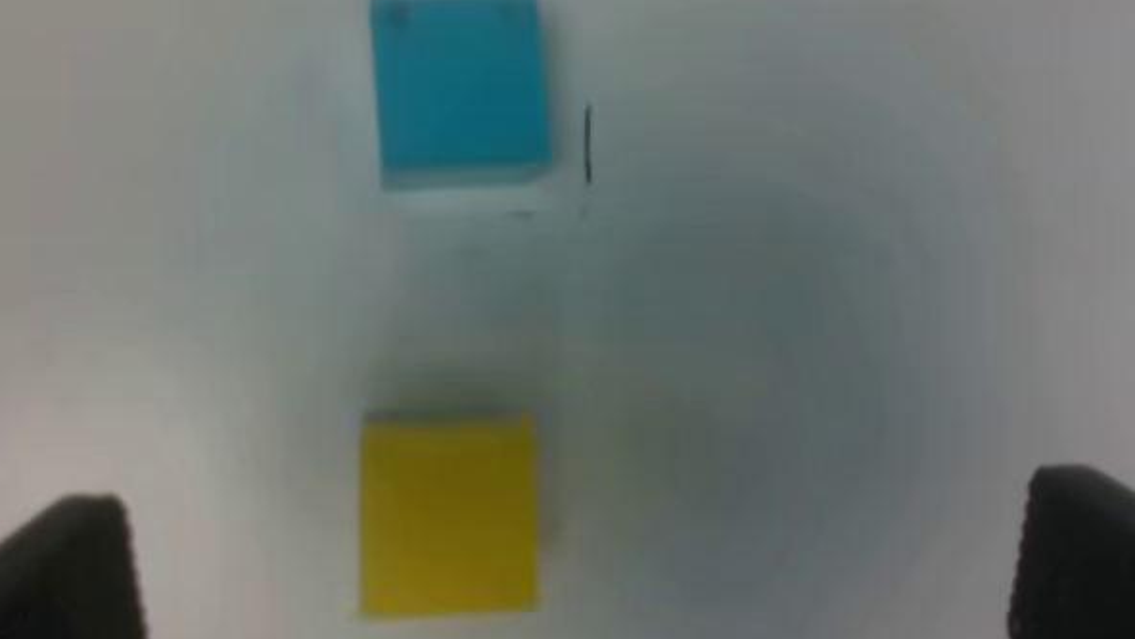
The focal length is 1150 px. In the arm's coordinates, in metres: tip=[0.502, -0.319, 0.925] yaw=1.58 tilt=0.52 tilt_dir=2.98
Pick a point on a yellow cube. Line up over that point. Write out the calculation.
Yellow cube: pixel (447, 488)
Going straight down, the gripper lands at: (478, 463)
Error right in the image ~ -0.007 m
Error up in the image ~ -0.005 m
Image right, in the arm's axes = (cos(yaw), sin(yaw)) = (cos(1.58), sin(1.58)) = (-0.009, 1.000)
Image up, in the arm's axes = (-sin(yaw), cos(yaw)) = (-1.000, -0.009)
Move = error right * image right + error up * image up = -0.007 * (-0.009, 1.000) + (-0.005) * (-1.000, -0.009) = (0.005, -0.007) m
New position = tip + move = (0.502, -0.319) + (0.005, -0.007) = (0.507, -0.326) m
Length of the move = sqrt(0.005**2 + (-0.007)**2) = 0.009 m
Lined up to begin with (within 0.02 m)? 0.009 < 0.02, so yes
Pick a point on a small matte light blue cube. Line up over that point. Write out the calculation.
Small matte light blue cube: pixel (464, 114)
Going straight down, the gripper lands at: (478, 463)
Error right in the image ~ -0.003 m
Error up in the image ~ 0.080 m
Image right, in the arm's axes = (cos(yaw), sin(yaw)) = (cos(1.58), sin(1.58)) = (-0.009, 1.000)
Image up, in the arm's axes = (-sin(yaw), cos(yaw)) = (-1.000, -0.009)
Move = error right * image right + error up * image up = -0.003 * (-0.009, 1.000) + 0.080 * (-1.000, -0.009) = (-0.080, -0.004) m
New position = tip + move = (0.502, -0.319) + (-0.080, -0.004) = (0.422, -0.323) m
Length of the move = sqrt((-0.080)**2 + (-0.004)**2) = 0.080 m
Lined up to begin with (within 0.02 m)? 0.080 >= 0.02, so no
